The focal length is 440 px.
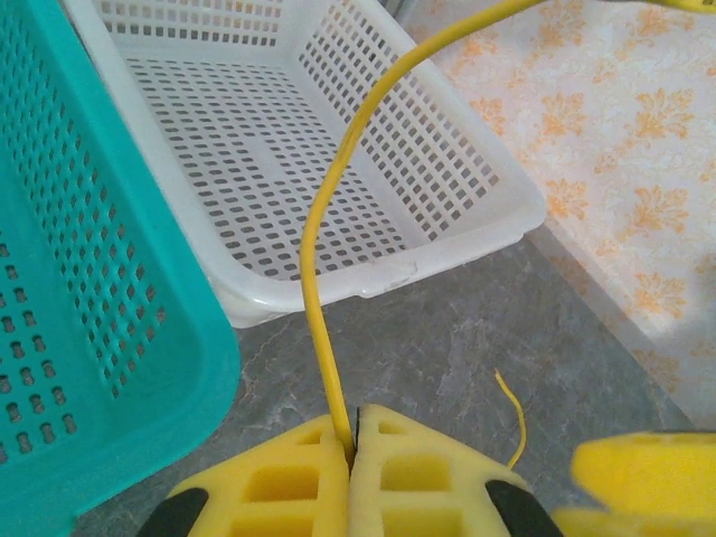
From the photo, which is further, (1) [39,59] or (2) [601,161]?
(2) [601,161]

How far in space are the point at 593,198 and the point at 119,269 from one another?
486 mm

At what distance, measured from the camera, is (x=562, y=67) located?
18.60 inches

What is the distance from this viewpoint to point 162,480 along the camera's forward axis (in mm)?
214

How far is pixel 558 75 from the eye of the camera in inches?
18.80

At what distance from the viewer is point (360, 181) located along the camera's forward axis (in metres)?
0.405

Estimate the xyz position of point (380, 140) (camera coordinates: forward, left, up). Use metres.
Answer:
(0.410, -0.026, 0.120)

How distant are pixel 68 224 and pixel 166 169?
71 millimetres

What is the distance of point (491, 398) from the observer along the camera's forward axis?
33.5 centimetres

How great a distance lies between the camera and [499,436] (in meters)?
0.318

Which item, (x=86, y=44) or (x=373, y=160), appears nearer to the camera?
(x=86, y=44)

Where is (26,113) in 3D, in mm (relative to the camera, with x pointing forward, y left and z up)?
(233, 174, 83)

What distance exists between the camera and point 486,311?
1.278 ft

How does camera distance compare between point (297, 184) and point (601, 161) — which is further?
point (601, 161)

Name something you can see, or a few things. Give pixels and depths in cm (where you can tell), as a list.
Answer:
- white basket [491,178]: 34.5 cm
- teal basket [113,280]: 19.2 cm
- yellow cable [308,278]

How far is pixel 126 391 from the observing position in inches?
7.78

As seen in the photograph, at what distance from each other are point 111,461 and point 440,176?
0.317 m
